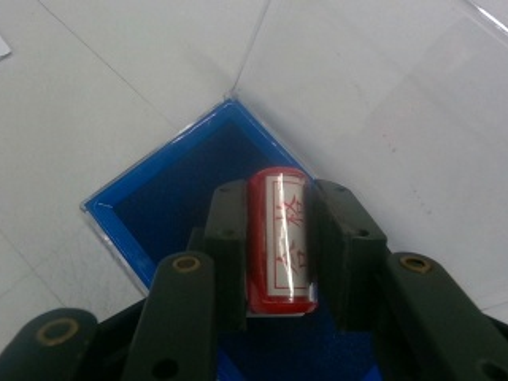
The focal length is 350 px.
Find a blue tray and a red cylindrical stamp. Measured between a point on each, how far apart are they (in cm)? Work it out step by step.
Blue tray: pixel (146, 210), depth: about 14.7 cm
Red cylindrical stamp: pixel (280, 286), depth: about 8.2 cm
Difference in the image plane: about 5.3 cm
Depth difference = 14.7 - 8.2 = 6.5 cm
Total distance = sqrt(difference in the image plane^2 + depth difference^2) = sqrt(5.3^2 + 6.5^2) = 8.4 cm
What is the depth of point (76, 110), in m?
0.18
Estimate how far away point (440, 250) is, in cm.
16.4
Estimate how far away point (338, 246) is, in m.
0.08
